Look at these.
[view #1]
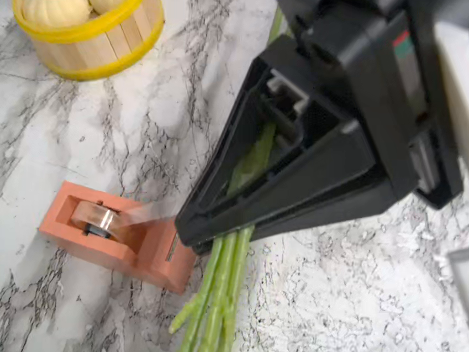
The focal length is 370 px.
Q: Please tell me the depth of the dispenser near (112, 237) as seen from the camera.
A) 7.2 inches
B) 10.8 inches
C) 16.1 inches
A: B
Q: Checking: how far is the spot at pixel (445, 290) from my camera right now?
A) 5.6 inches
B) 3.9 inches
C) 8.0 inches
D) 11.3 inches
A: D
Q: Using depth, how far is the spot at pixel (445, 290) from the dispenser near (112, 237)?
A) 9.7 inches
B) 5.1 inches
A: A
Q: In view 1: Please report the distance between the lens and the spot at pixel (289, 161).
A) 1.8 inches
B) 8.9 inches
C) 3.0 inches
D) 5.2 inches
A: D
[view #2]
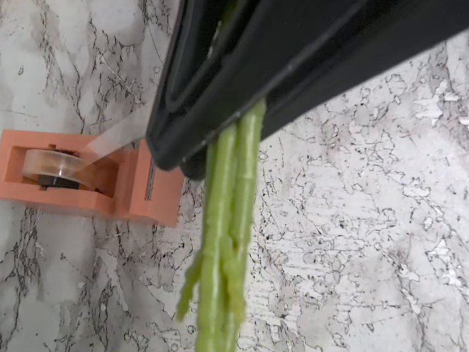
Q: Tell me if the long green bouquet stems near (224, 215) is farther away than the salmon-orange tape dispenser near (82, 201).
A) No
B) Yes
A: A
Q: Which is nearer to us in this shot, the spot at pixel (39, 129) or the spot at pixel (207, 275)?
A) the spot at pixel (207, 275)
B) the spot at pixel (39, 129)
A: A
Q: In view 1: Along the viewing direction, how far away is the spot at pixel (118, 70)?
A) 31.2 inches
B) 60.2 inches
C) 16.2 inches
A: C
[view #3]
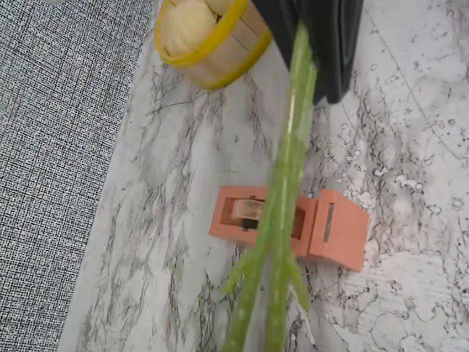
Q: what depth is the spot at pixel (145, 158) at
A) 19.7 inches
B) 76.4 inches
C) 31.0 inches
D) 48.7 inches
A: A
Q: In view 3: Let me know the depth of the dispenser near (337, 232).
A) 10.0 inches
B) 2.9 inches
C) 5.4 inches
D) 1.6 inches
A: A
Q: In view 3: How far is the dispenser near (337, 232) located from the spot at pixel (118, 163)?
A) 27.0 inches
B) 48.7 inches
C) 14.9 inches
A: C
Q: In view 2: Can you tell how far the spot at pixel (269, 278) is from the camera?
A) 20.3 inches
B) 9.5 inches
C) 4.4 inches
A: B
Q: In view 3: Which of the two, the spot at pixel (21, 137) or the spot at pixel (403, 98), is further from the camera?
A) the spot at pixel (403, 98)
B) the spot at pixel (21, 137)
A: B
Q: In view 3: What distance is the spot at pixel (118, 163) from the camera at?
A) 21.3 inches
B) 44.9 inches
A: A
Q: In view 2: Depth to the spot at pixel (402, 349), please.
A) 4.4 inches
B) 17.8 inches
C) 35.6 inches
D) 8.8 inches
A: D
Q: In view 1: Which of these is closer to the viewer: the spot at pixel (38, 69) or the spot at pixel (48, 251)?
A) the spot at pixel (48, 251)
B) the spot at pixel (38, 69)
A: A
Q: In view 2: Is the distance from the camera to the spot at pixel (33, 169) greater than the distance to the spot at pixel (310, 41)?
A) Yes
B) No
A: A
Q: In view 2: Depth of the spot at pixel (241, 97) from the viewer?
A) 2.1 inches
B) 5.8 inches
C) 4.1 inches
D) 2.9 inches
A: D
